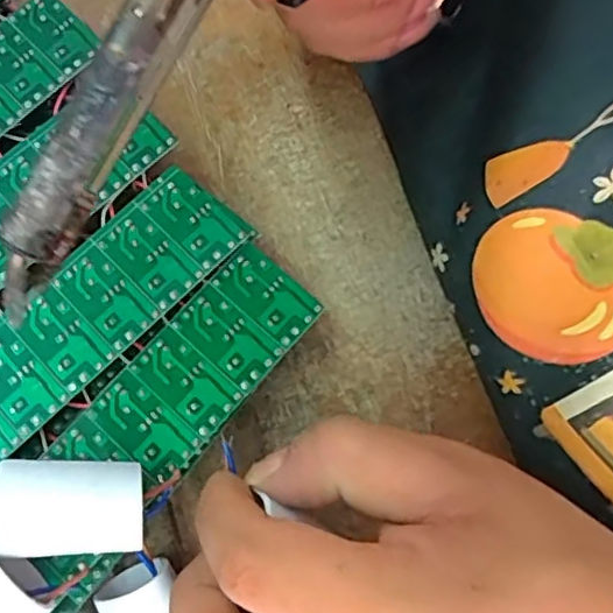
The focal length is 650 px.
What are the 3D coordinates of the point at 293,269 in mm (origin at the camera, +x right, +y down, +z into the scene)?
(-9, -15, 264)

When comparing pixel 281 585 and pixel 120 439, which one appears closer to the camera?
pixel 281 585

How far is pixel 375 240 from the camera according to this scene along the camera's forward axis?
0.274 metres

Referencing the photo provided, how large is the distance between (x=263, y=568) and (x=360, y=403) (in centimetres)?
10.6

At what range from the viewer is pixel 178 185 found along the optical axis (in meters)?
0.227

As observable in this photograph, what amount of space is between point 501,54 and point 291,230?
9.4 cm

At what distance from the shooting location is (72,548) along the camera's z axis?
0.574 ft

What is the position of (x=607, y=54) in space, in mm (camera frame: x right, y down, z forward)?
(80, -72, 209)

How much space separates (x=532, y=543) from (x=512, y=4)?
17.6cm

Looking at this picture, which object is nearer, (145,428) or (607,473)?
(145,428)

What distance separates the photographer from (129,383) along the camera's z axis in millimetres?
211

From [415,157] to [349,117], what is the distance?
3.4cm

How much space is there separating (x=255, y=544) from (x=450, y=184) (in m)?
0.150

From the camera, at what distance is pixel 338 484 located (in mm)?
185

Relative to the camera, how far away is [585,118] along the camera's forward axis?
214mm

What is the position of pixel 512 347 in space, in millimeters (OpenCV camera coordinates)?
(64, 13, 242)

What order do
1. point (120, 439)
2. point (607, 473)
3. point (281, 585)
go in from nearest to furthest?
point (281, 585)
point (120, 439)
point (607, 473)

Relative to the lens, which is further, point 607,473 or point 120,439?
point 607,473

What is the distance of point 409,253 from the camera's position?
0.903ft

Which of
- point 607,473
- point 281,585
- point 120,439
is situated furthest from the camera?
point 607,473

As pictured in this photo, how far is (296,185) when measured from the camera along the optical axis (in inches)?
10.73

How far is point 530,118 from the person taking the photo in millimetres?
224

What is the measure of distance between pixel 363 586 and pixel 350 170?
0.568 ft
